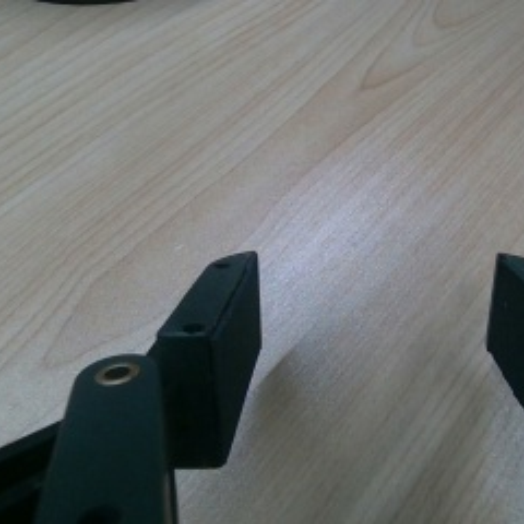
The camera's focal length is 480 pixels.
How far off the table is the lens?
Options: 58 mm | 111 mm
111 mm
